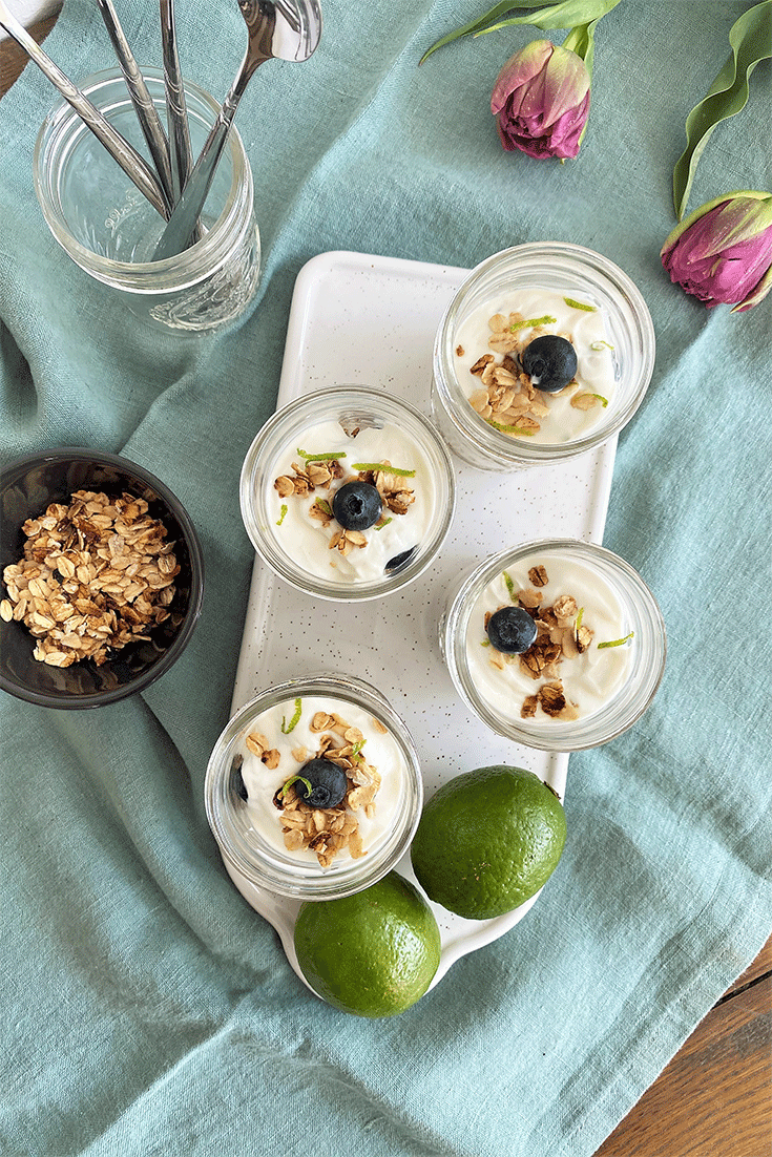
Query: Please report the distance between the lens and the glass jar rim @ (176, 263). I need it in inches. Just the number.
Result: 17.2
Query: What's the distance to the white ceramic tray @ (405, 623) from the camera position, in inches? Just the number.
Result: 19.2
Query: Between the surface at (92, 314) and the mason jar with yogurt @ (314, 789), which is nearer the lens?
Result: mason jar with yogurt @ (314, 789)
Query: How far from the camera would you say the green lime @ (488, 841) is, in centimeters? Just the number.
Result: 44.5
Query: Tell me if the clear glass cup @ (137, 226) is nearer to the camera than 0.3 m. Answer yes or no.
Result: no
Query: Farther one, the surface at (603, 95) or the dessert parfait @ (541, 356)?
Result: surface at (603, 95)
